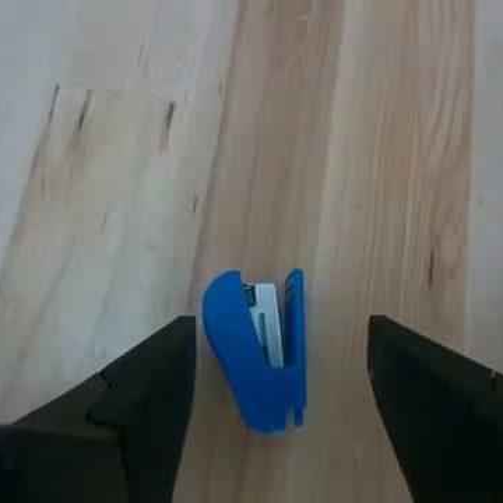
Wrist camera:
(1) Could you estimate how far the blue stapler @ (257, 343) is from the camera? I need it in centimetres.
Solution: 10.7 centimetres
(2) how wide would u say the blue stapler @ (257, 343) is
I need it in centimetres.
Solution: 2.2 centimetres
